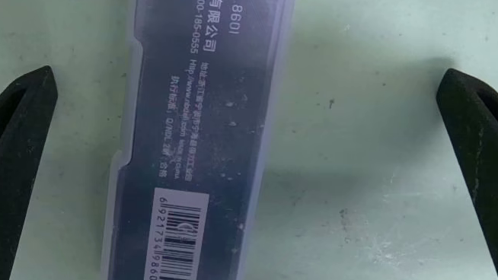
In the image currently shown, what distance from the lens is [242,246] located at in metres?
0.119

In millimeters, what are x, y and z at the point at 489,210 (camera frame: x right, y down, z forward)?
(48, 14, 104)

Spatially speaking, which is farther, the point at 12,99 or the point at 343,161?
the point at 343,161

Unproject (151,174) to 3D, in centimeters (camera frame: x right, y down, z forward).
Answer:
(-2.2, 0.8, 11.2)

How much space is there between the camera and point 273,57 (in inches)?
4.22

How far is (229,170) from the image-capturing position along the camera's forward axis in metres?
0.113

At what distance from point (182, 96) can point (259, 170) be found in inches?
0.97

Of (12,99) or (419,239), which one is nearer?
(12,99)

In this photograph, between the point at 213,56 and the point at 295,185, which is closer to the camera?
the point at 213,56

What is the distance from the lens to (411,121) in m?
0.126

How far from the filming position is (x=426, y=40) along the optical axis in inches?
4.75

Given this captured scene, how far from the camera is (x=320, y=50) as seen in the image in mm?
120

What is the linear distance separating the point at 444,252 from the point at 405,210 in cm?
1.6

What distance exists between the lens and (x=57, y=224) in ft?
0.423

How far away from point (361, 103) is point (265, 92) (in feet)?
0.092

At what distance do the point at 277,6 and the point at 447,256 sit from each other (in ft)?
0.269

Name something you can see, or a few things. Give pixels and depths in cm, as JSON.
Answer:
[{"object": "case", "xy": [205, 140], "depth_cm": 11.1}]

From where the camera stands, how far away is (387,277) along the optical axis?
0.455ft
